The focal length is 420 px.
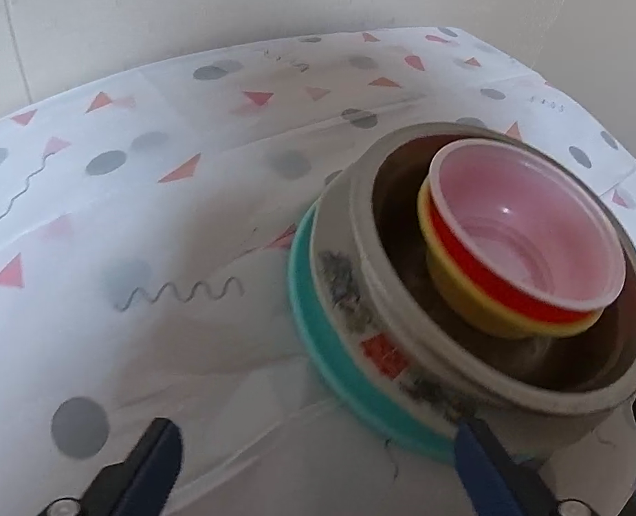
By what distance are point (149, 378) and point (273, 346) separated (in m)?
0.064

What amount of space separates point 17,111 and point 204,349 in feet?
1.033

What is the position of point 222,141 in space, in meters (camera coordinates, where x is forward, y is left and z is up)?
(0.299, 0.070, 0.087)

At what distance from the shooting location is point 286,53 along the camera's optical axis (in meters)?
0.403

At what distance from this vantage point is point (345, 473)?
172 mm

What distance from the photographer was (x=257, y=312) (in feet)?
0.708

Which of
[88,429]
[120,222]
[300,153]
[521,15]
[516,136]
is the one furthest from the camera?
[521,15]

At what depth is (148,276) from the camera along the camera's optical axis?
220 mm

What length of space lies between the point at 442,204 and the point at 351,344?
74 millimetres

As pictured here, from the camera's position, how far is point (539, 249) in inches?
9.28

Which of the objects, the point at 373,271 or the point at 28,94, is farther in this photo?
the point at 28,94

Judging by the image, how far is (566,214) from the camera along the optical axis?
221 mm

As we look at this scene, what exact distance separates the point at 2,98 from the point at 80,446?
32.9 centimetres

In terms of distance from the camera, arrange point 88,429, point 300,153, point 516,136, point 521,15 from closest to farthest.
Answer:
point 88,429
point 300,153
point 516,136
point 521,15

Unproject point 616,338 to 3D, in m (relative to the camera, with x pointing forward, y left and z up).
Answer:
(0.178, -0.157, -0.037)

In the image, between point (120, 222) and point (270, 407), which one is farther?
point (120, 222)

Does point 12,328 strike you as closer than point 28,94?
Yes

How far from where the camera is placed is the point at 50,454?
0.501 ft

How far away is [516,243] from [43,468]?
0.948 feet

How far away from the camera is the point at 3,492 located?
134 mm

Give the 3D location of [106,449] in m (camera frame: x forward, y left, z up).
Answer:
(0.161, 0.098, -0.085)

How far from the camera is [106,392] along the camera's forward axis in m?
0.177

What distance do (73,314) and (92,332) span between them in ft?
0.058
